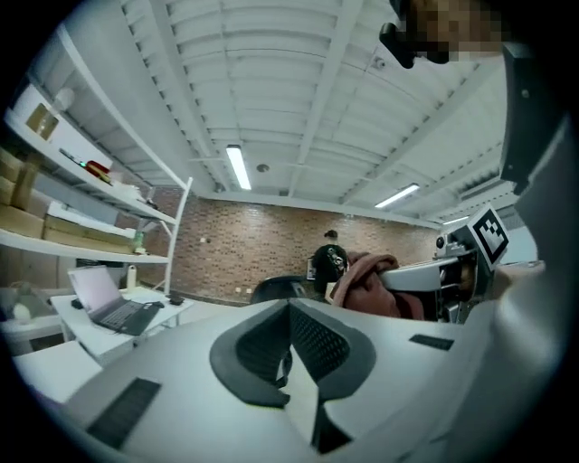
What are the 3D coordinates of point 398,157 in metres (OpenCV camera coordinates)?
(2.047, -1.333, 2.018)

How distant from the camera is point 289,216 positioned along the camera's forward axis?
4.02 m

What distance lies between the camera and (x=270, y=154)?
8.941 feet

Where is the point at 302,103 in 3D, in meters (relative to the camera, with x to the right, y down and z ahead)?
(0.176, -1.842, 1.595)

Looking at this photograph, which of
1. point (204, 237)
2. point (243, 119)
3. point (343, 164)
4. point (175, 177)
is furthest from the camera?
point (204, 237)

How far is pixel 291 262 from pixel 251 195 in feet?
7.56

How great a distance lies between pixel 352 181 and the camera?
337.2cm

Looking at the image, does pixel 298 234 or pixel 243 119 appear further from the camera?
pixel 298 234

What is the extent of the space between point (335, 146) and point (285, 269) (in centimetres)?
325.0

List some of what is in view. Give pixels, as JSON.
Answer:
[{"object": "cloth", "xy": [367, 282]}]

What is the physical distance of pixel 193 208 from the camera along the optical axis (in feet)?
11.89

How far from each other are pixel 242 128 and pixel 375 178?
2.97 metres

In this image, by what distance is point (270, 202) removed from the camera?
3976mm

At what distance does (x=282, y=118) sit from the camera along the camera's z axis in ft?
6.17

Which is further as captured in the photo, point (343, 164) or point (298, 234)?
point (298, 234)

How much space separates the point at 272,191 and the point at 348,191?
2310mm

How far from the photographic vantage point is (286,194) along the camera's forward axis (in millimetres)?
4130

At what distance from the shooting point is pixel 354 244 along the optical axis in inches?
158.17
